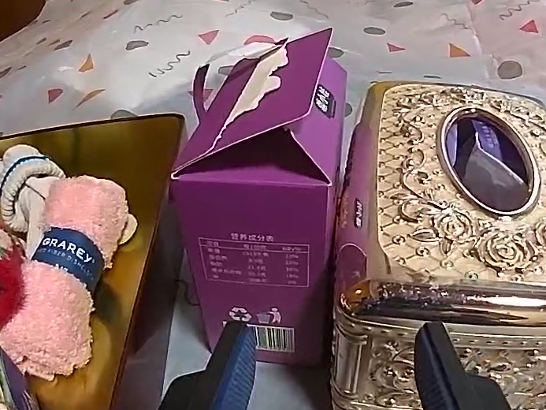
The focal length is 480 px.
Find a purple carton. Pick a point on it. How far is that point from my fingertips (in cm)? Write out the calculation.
Where the fingertips would meet: at (336, 338), depth: about 12.9 cm
Purple carton: at (254, 185), depth: about 17.2 cm
Forward = object depth - fingertip depth = 17.2 - 12.9 = 4.3 cm
Right of the fingertips: about -2.9 cm
Down from the fingertips: about -4.4 cm
Distance = sqrt(forward^2 + right^2 + down^2) = sqrt(4.3^2 + (-2.9)^2 + (-4.4)^2) = 6.8 cm
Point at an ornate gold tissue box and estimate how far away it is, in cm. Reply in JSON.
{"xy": [473, 218], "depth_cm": 17.8}
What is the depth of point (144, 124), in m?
0.339
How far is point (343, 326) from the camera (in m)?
0.167
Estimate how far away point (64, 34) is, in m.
0.672
